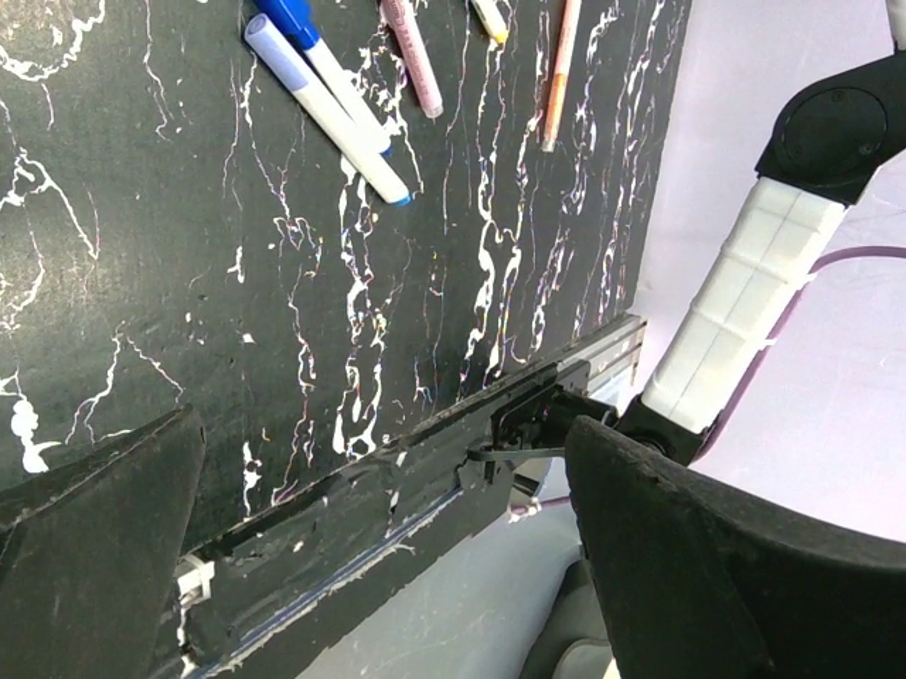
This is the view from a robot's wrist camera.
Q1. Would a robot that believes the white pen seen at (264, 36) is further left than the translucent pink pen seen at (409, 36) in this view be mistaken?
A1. no

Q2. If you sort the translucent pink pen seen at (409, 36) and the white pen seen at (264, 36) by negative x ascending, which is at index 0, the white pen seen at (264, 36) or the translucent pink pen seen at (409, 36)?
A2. the translucent pink pen

